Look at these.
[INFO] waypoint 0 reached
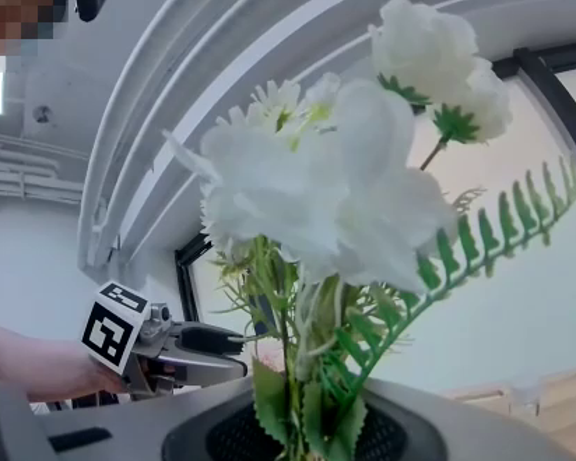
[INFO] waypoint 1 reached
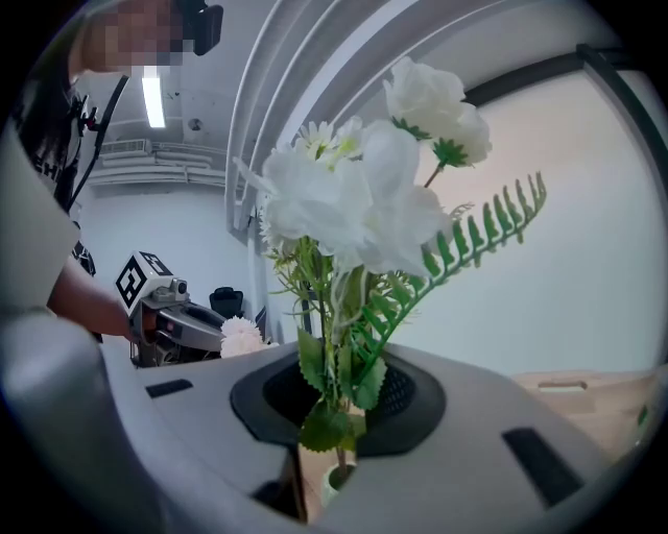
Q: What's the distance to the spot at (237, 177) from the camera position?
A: 1.18 m
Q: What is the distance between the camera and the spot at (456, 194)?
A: 0.57 m
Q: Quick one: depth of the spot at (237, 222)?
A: 2.15 m
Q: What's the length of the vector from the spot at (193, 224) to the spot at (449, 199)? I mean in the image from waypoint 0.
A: 1.59 m
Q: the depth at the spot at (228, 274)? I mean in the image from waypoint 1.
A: 2.14 m
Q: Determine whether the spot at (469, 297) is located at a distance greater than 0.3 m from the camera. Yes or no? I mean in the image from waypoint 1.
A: yes
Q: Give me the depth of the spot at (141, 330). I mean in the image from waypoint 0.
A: 0.19 m
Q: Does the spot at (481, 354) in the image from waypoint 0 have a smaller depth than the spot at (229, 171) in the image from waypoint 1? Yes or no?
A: yes
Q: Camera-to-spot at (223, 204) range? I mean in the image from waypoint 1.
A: 2.21 m
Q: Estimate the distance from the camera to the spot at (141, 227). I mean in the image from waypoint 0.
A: 1.67 m
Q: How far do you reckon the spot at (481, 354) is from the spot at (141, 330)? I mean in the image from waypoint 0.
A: 1.00 m
